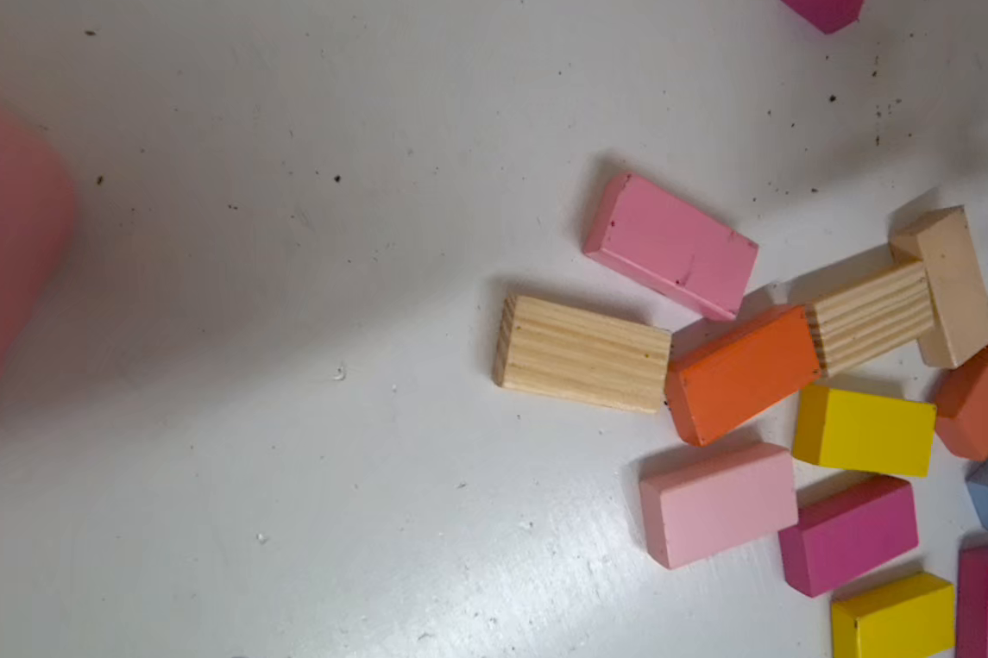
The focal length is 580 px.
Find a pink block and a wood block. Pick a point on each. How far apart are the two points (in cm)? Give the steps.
Pink block: at (652, 235), depth: about 19.9 cm
Wood block: at (566, 354), depth: about 19.3 cm
Offset across the image: about 4.9 cm
Depth offset = 19.9 - 19.3 = 0.6 cm
Total distance = sqrt(offset across the image^2 + depth offset^2) = sqrt(4.9^2 + 0.6^2) = 4.9 cm
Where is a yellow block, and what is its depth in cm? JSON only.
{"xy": [894, 627], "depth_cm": 24.8}
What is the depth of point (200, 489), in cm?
17.2
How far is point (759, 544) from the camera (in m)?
0.240
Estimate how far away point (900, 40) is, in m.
0.247
